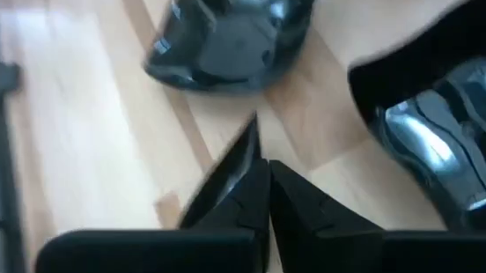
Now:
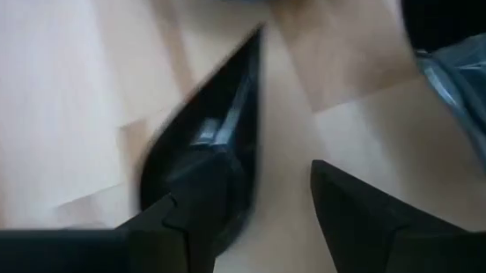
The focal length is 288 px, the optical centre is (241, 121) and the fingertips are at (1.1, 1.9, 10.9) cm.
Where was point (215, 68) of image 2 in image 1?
[226, 148]
